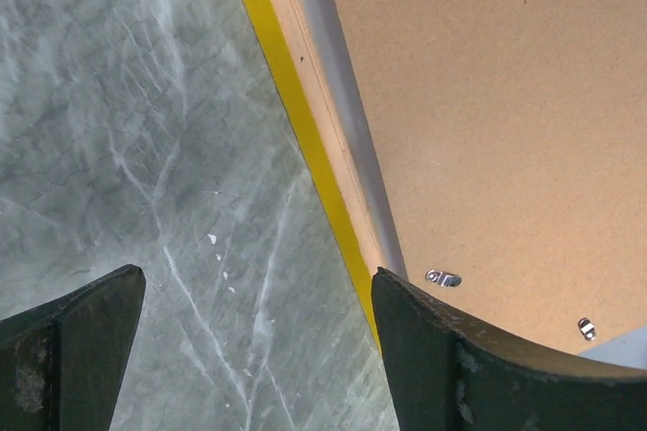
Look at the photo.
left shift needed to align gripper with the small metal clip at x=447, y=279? No
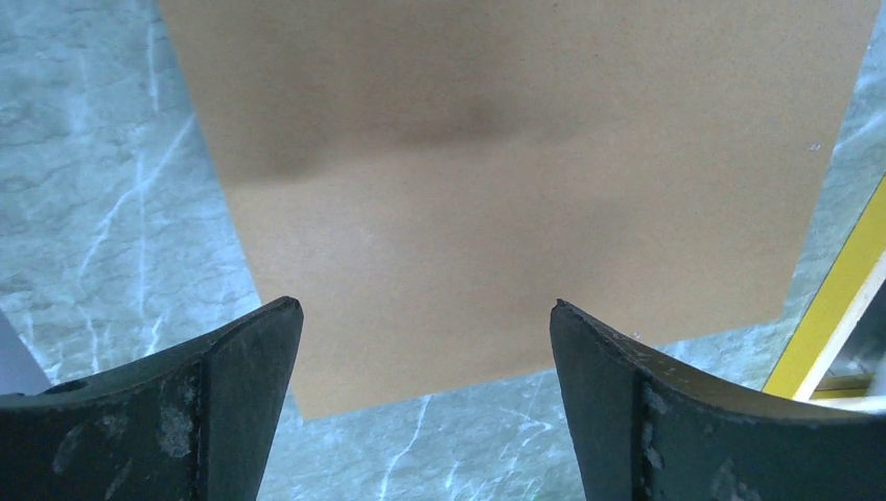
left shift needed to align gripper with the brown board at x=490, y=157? No
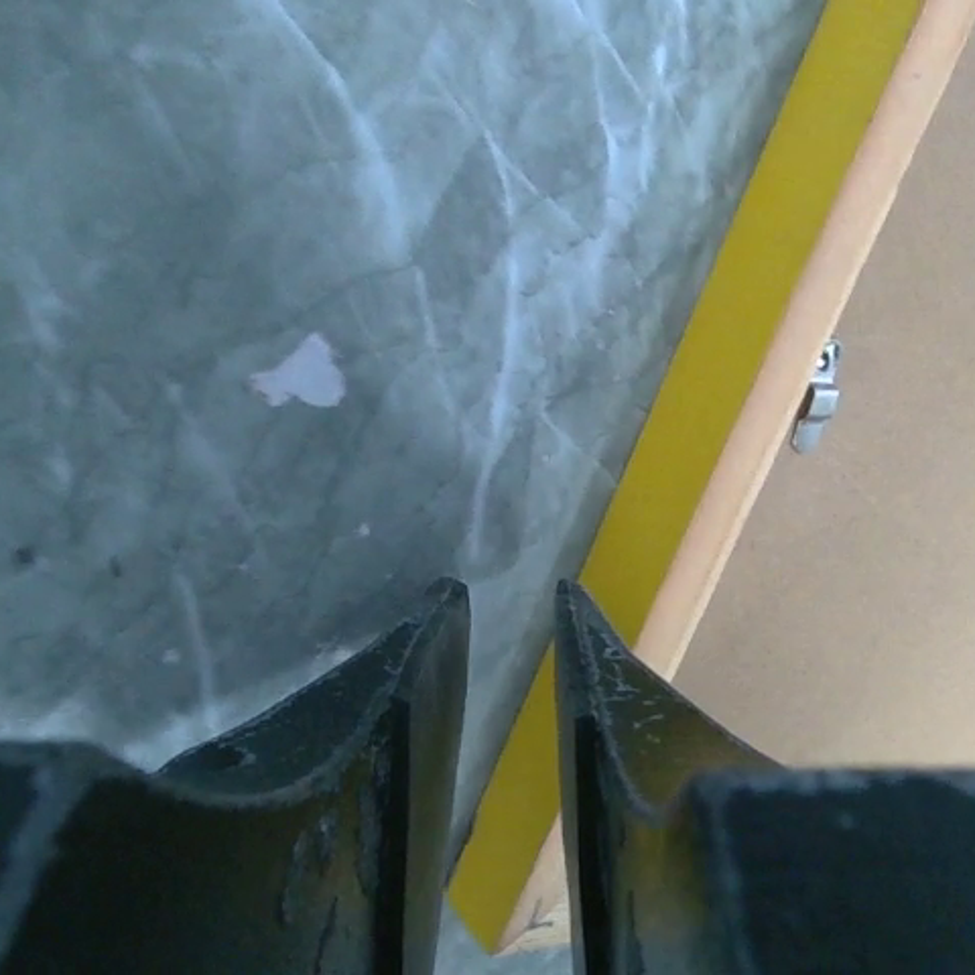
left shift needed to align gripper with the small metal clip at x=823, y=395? No
